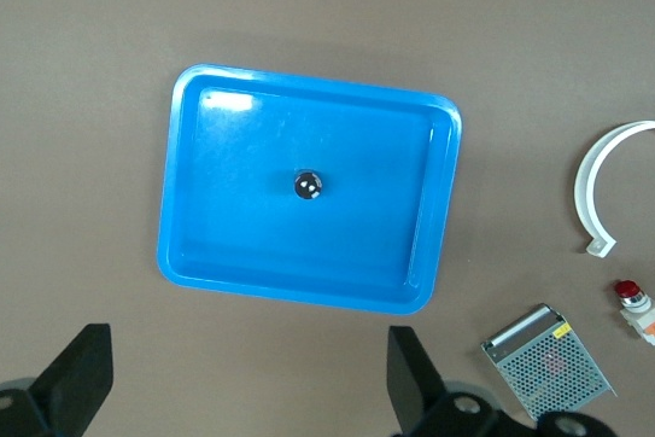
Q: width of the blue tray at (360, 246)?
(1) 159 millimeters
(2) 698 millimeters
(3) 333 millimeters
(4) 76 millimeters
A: 3
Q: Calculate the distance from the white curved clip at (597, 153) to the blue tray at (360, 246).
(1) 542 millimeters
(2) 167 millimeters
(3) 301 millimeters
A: 3
